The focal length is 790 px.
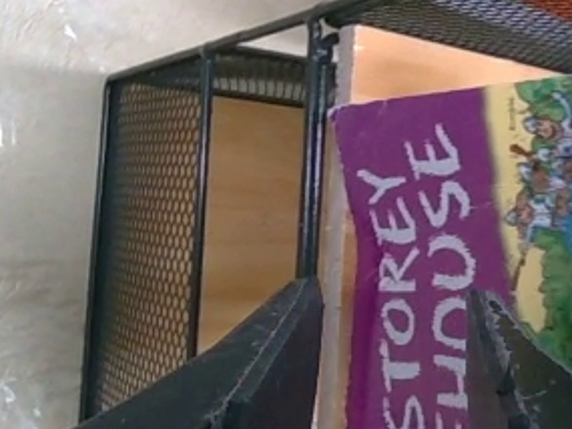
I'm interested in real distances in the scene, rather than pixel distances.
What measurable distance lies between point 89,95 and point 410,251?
0.197 meters

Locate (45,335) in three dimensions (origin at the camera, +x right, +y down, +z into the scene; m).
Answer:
(-0.093, 0.047, 0.335)

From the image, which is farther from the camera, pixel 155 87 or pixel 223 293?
pixel 223 293

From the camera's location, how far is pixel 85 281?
34.2cm

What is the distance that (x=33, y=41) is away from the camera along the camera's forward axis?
0.327 m

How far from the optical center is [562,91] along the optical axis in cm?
14.0

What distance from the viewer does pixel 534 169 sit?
14.9 cm

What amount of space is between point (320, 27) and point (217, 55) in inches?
2.50

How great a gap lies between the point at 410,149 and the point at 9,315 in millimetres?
207

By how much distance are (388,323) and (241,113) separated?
0.188 metres

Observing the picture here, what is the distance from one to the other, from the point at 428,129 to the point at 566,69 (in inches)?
4.08

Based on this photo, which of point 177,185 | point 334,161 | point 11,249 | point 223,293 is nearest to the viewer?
point 334,161

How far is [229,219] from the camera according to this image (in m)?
0.360

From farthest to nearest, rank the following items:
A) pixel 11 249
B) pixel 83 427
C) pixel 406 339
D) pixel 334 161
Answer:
pixel 11 249 → pixel 334 161 → pixel 406 339 → pixel 83 427

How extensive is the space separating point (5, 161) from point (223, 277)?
0.100 metres

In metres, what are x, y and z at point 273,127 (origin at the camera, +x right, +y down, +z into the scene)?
(-0.005, -0.041, 0.368)

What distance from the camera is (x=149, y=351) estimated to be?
11.55 inches

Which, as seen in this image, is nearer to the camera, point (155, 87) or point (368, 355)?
point (368, 355)

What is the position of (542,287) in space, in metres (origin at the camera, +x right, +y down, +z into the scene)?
(0.051, 0.015, 0.149)

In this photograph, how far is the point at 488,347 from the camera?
0.105 metres

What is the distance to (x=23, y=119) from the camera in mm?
326

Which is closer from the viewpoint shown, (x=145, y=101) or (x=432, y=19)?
(x=432, y=19)

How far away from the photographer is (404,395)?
0.611 ft
